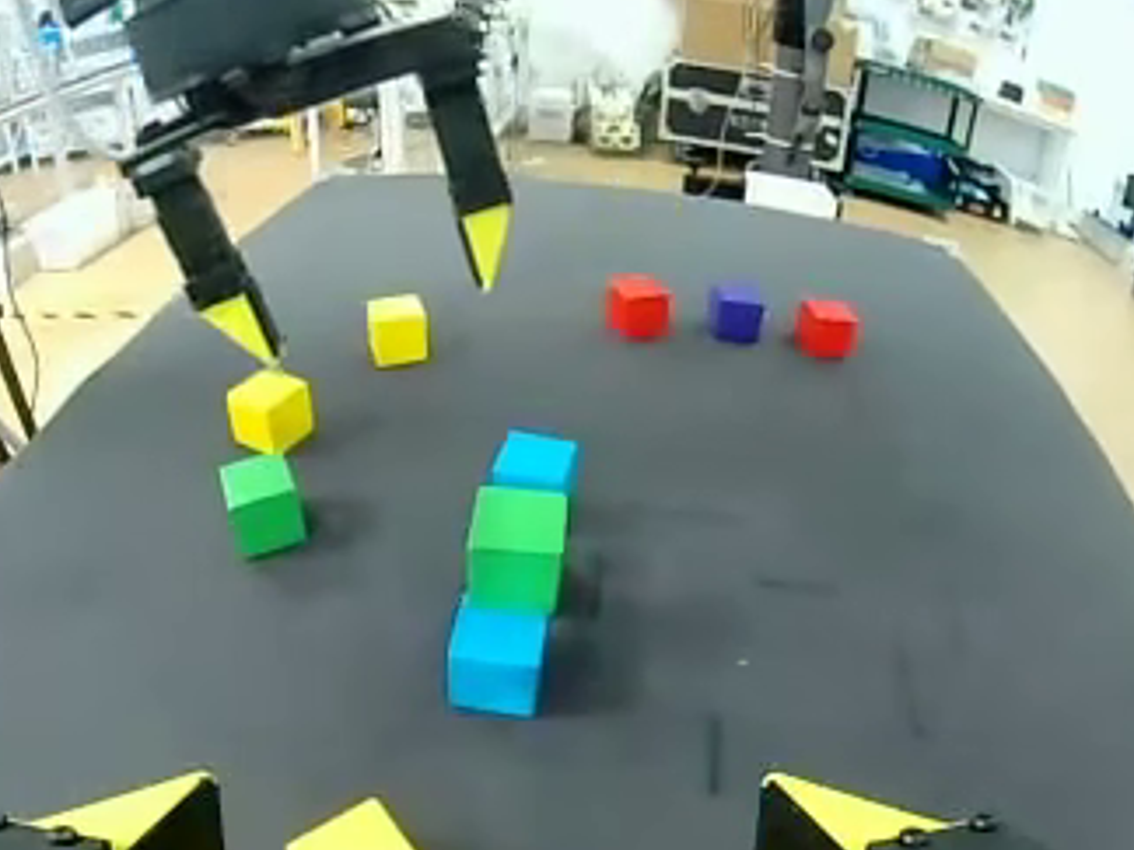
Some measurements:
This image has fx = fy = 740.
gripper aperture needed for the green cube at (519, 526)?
1 inch
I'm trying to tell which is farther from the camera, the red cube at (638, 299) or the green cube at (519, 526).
The red cube
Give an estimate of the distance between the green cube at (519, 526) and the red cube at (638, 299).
10 inches
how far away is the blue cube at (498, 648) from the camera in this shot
9 inches
